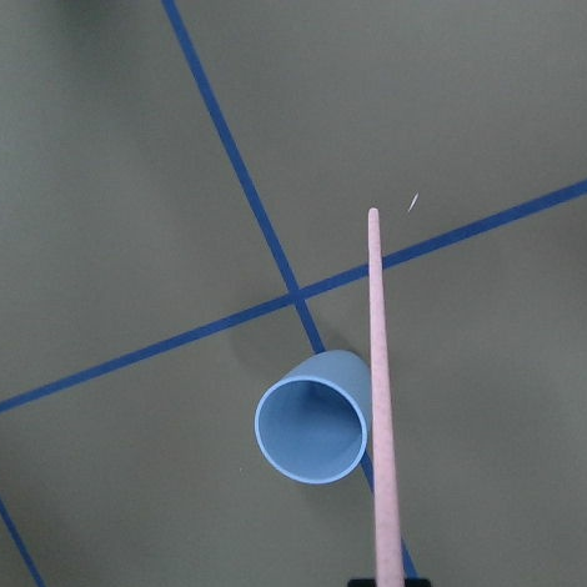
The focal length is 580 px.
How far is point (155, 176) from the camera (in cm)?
49.5
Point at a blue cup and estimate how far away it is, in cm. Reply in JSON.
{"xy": [312, 415], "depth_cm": 47.7}
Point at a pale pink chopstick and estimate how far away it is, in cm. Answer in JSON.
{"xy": [385, 496], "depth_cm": 15.1}
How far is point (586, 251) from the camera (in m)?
0.429
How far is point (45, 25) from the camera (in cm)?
48.9
